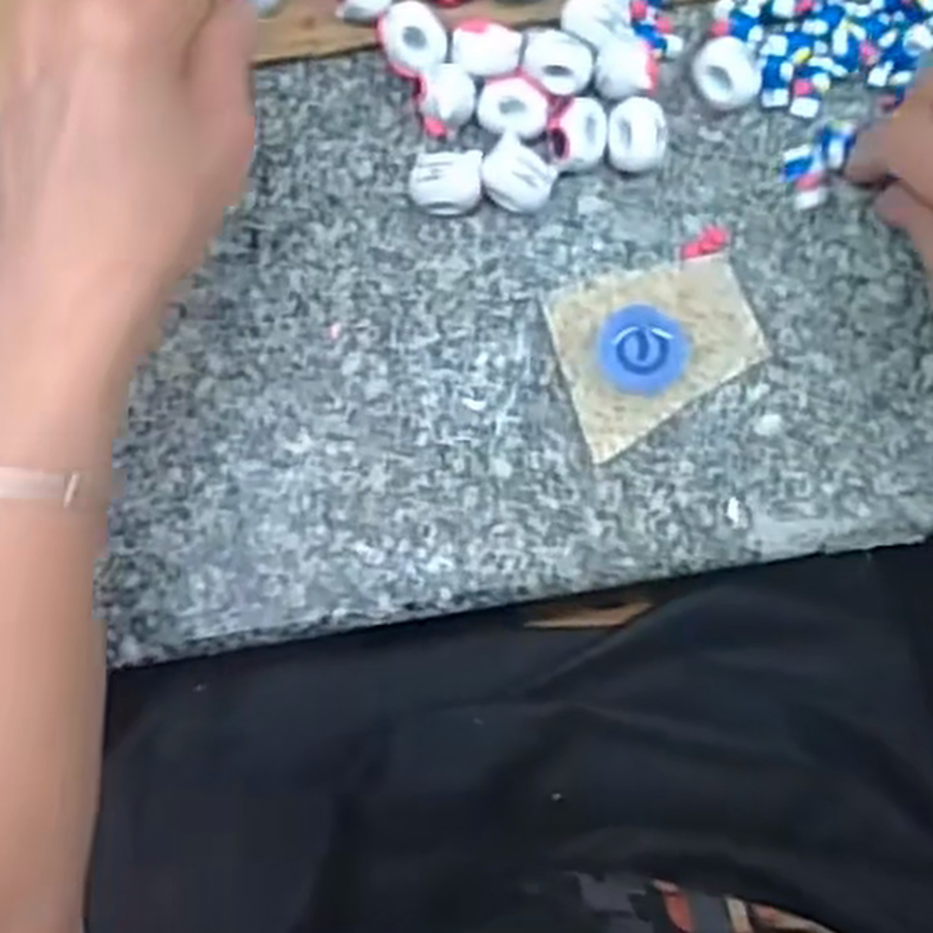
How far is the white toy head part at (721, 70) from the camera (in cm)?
40.4
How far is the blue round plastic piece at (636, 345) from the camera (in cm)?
38.4
